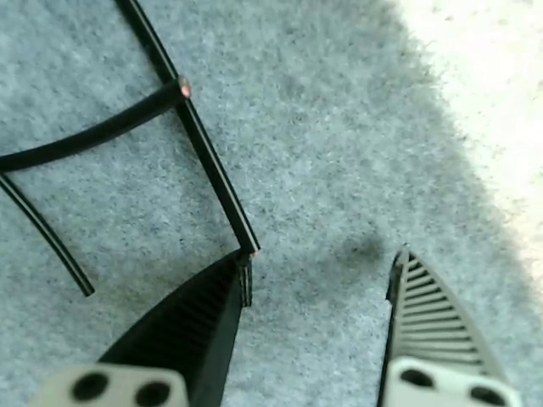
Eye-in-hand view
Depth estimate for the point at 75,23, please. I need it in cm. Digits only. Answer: 10.3
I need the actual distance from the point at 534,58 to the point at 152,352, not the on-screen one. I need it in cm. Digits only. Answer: 12.0
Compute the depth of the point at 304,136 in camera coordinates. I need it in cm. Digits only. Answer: 11.3
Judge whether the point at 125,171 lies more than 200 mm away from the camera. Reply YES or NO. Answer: NO
